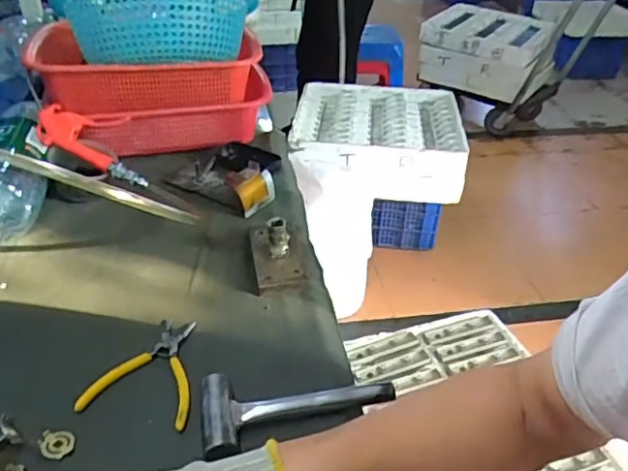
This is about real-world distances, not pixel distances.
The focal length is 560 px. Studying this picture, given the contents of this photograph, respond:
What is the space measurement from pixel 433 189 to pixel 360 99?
0.534 meters

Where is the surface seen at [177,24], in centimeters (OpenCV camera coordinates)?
(-19.2, -29.8, 78.6)

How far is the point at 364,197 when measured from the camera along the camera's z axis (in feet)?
5.258

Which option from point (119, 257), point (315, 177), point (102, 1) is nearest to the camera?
point (119, 257)

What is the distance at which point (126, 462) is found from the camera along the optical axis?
48.0 centimetres

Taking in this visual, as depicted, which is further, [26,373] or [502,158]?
[502,158]

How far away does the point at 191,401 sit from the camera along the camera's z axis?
1.703 feet

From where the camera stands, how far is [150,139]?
888 mm

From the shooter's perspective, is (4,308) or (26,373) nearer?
(26,373)

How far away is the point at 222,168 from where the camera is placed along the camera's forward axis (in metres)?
0.880

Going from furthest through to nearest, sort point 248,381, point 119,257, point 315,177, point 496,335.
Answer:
point 315,177 > point 496,335 > point 119,257 > point 248,381

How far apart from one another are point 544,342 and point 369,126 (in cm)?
87.9

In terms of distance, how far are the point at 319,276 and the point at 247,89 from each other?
15.29 inches

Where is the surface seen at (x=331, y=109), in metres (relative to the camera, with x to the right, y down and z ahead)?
(0.063, -0.438, 1.940)

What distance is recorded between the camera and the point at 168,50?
2.618 feet

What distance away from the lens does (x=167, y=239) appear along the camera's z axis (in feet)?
2.487

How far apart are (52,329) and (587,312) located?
520 mm

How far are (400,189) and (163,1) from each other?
40.85 inches

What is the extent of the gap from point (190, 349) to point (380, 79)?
86.82 inches

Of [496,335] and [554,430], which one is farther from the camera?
[496,335]

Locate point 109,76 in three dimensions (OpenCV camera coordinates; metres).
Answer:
(-0.305, -0.237, 0.828)

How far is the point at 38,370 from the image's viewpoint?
552 mm

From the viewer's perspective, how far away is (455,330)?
1150 millimetres
